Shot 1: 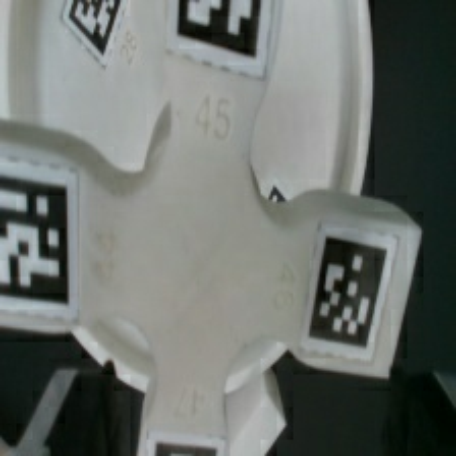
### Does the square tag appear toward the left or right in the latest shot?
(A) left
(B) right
B

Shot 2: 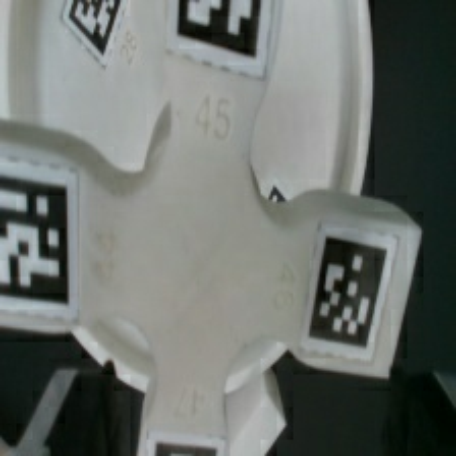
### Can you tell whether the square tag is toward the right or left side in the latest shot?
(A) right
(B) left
A

